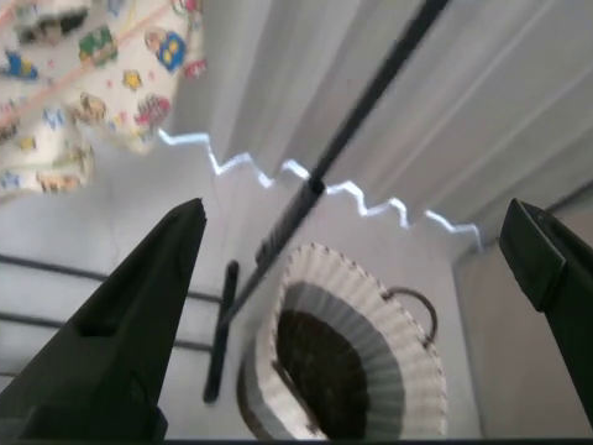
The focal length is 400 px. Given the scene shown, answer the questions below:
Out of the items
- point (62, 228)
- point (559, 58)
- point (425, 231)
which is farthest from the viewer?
point (425, 231)

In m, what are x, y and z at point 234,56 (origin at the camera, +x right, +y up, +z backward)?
(-0.165, 0.448, -1.091)

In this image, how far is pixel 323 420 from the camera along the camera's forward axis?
1.079m

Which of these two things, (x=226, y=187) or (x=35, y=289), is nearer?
(x=35, y=289)

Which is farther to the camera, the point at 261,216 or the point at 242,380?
the point at 261,216

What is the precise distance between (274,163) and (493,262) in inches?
34.01

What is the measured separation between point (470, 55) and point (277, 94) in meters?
0.528

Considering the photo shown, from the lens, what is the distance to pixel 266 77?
111.5cm

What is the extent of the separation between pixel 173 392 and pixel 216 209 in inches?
21.65

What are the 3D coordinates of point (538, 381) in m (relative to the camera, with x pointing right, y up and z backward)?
(0.731, -0.481, -1.151)

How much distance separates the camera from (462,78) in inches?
40.62

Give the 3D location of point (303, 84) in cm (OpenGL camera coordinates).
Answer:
(2.2, 38.2, -111.3)

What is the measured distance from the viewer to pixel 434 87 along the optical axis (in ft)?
3.512

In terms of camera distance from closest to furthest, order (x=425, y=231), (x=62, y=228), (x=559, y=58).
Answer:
(x=559, y=58), (x=62, y=228), (x=425, y=231)

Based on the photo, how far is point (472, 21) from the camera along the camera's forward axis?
902mm

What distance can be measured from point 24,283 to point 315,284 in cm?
74.4

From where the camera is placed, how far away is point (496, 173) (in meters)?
1.306

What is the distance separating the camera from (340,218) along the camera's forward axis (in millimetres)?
1435

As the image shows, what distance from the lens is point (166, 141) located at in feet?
4.464

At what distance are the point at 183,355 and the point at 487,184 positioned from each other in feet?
3.676

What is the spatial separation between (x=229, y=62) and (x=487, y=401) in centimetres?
133.8

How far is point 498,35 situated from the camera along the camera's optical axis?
3.005 feet

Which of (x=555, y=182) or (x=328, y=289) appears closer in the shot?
(x=328, y=289)
